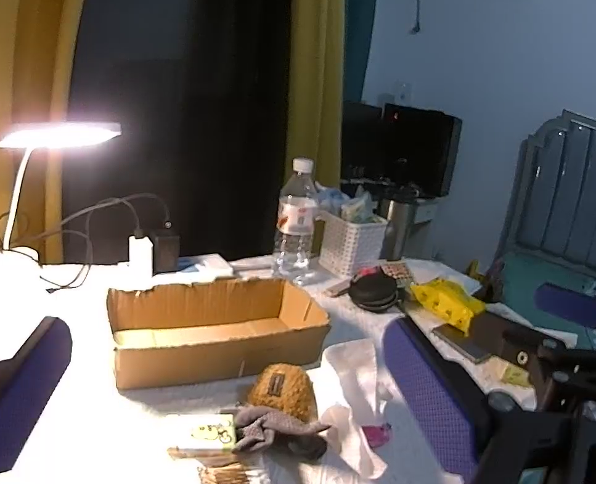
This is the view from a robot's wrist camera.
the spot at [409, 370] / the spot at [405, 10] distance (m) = 2.57
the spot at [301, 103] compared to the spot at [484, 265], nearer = spot at [301, 103]
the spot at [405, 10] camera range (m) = 2.06
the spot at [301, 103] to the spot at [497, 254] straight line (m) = 1.70
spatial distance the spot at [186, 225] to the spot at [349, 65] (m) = 1.16
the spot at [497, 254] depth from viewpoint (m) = 2.16
